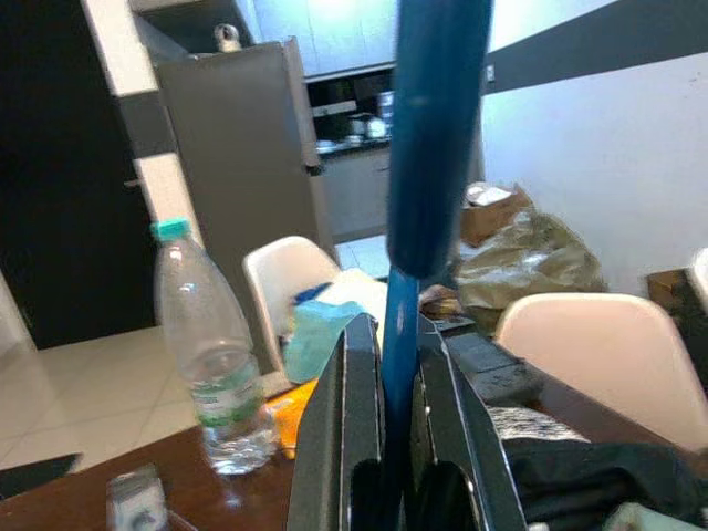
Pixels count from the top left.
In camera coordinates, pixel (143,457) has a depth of 20.2 inches.
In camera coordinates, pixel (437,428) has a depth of 2.7 inches.
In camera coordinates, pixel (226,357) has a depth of 16.0 inches.
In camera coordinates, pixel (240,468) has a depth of 17.7 inches.
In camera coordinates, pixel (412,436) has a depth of 3.0 inches.
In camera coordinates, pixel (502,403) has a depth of 20.2 inches.
